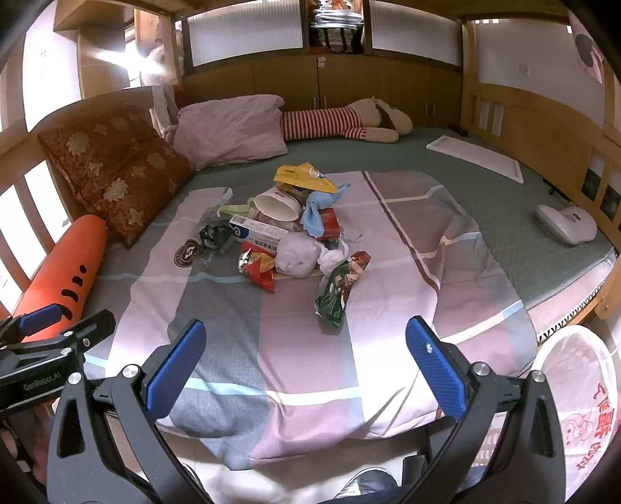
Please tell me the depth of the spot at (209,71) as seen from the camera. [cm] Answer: Approx. 104.1 centimeters.
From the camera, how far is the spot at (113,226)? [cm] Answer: Approx. 47.6 centimeters.
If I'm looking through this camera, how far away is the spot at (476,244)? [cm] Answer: Approx. 41.4 centimeters.
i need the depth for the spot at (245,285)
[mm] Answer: Approx. 388 millimeters.
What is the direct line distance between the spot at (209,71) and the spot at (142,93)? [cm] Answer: Approx. 52.9 centimeters.
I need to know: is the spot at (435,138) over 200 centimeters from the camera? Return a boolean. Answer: False
